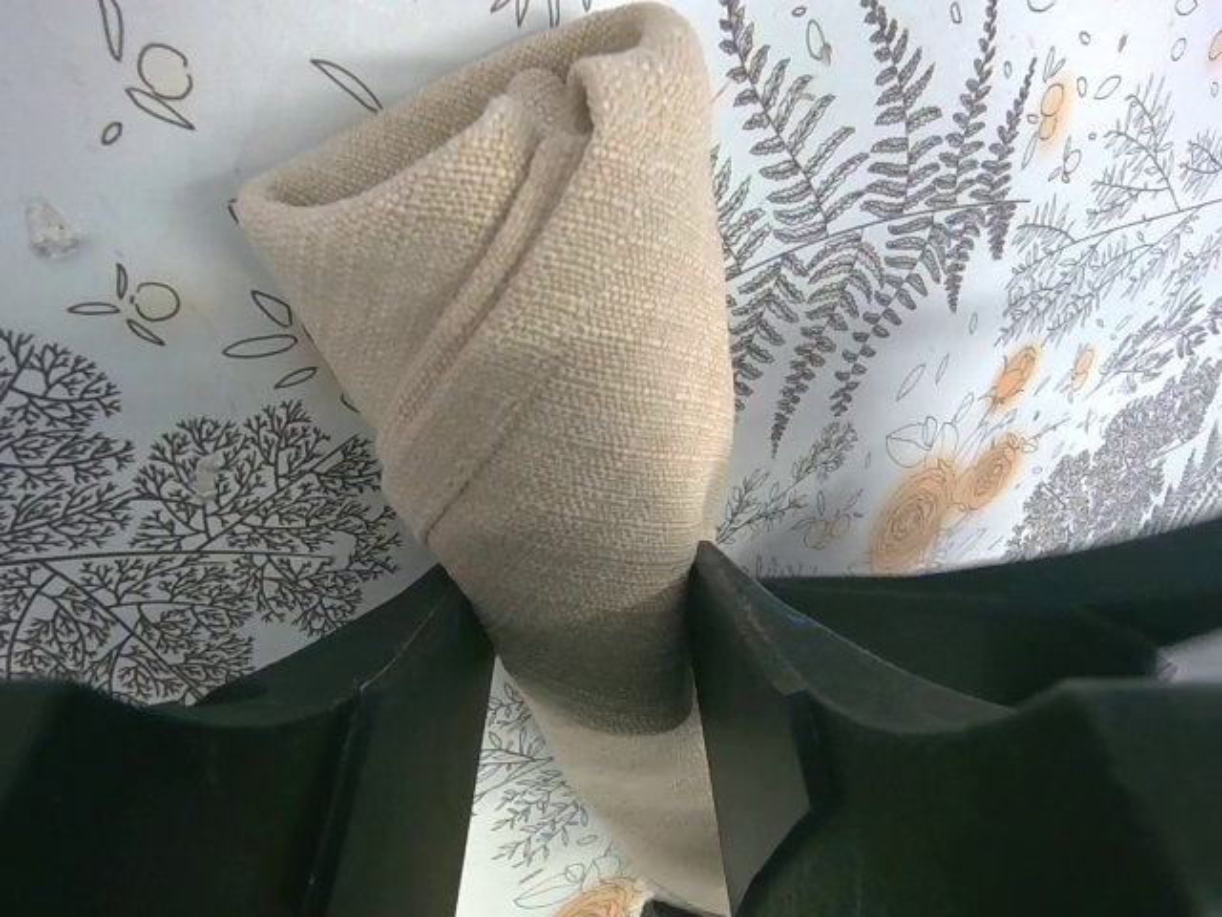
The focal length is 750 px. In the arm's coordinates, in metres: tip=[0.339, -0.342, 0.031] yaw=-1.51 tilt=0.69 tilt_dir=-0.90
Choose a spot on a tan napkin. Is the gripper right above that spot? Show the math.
Tan napkin: pixel (493, 256)
Going straight down, the gripper lands at: (589, 555)
Offset right in the image ≈ -0.025 m
Offset up in the image ≈ 0.066 m
Image right, in the arm's axes = (cos(yaw), sin(yaw)) = (cos(-1.51), sin(-1.51)) = (0.061, -0.998)
Image up, in the arm's axes = (-sin(yaw), cos(yaw)) = (0.998, 0.061)
Move = offset right * image right + offset up * image up = -0.025 * (0.061, -0.998) + 0.066 * (0.998, 0.061) = (0.064, 0.029) m
Target = tip + move = (0.339, -0.342) + (0.064, 0.029) = (0.403, -0.313) m
Distance to move = sqrt(0.064^2 + 0.029^2) = 0.070 m
Lined up (within 0.02 m)? 0.070 >= 0.02, so no
